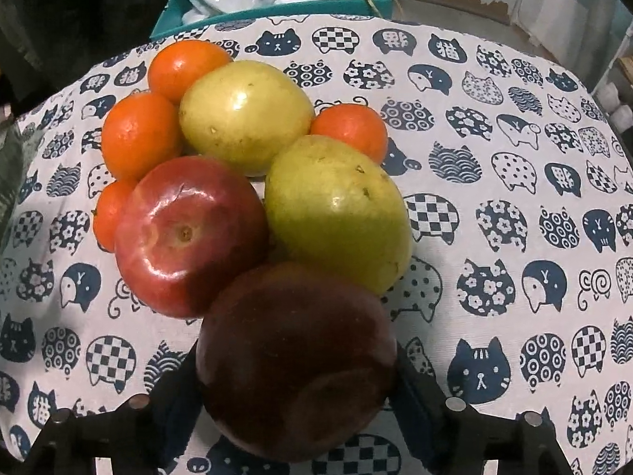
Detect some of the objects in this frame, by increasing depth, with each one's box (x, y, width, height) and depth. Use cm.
red apple: [196, 262, 201, 200], 7.2 cm
yellow-green fruit: [264, 135, 148, 160], 10.2 cm
red apple: [115, 156, 154, 162], 10.5 cm
yellow-green fruit: [179, 60, 135, 115], 12.8 cm
orange citrus fruit: [92, 179, 45, 73], 13.3 cm
orange citrus fruit: [101, 92, 83, 90], 13.5 cm
orange citrus fruit: [310, 103, 78, 62], 13.7 cm
orange citrus fruit: [148, 40, 84, 65], 14.3 cm

